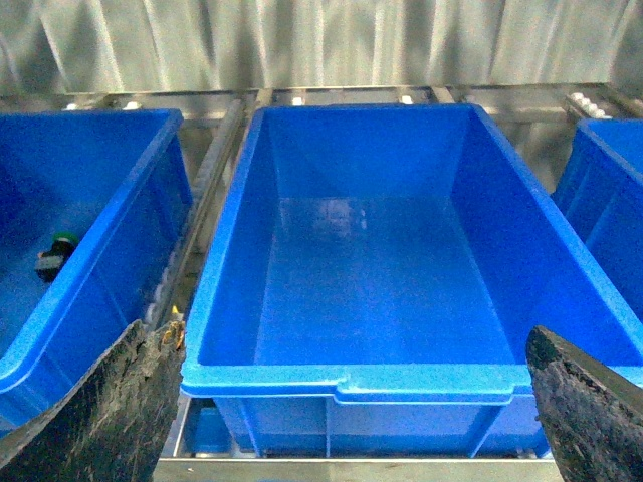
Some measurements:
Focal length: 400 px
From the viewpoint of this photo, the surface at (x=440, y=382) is 11 inches away.
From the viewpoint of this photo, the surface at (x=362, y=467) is 14 inches away.
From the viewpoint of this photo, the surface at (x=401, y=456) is 15 inches away.
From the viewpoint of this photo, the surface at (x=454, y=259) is 24 inches away.
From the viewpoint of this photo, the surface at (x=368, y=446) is 15 inches away.
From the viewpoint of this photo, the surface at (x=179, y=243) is 25 inches away.
